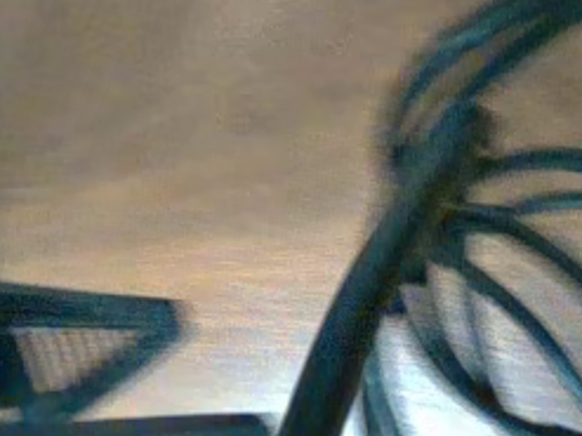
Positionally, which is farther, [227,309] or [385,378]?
[227,309]

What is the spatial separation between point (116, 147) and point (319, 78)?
19.2 cm

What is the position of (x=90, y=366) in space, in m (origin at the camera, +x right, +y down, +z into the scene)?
(-0.073, 0.054, 0.274)

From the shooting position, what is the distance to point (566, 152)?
266 millimetres

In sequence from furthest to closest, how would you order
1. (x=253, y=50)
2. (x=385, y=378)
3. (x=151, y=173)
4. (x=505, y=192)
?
1. (x=151, y=173)
2. (x=253, y=50)
3. (x=385, y=378)
4. (x=505, y=192)

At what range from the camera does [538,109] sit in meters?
0.274

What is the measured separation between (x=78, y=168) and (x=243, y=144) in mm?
190

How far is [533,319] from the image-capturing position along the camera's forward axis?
0.889 ft

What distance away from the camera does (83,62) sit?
540 millimetres

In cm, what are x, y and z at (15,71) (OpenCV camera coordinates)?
(-22.7, -12.0, 63.3)

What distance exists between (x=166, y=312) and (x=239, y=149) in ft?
0.465

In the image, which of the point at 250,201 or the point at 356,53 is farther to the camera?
the point at 250,201

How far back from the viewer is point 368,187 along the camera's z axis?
0.337 meters

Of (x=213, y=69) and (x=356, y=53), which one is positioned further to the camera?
(x=213, y=69)

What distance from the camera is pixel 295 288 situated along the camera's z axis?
371mm

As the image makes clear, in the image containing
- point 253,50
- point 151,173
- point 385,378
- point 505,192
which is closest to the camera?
point 505,192

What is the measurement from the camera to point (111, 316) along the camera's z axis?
0.275 meters

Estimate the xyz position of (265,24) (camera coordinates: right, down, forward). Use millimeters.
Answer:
(-13, -96, 388)

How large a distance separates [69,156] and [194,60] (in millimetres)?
168

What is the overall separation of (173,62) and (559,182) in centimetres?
25.8

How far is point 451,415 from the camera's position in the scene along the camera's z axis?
30.1cm

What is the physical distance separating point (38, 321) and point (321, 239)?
141 millimetres

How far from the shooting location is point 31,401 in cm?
26.5
